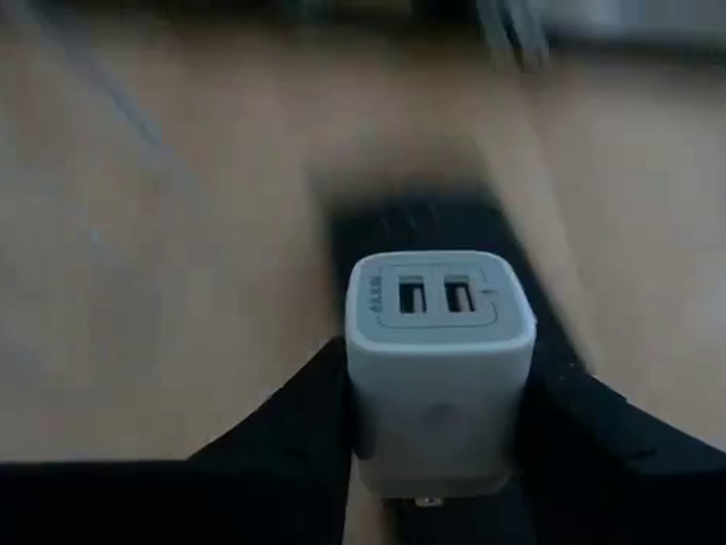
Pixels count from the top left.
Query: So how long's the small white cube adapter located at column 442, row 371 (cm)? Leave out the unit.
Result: 4.8
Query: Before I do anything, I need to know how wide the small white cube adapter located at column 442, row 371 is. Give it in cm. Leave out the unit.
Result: 2.9
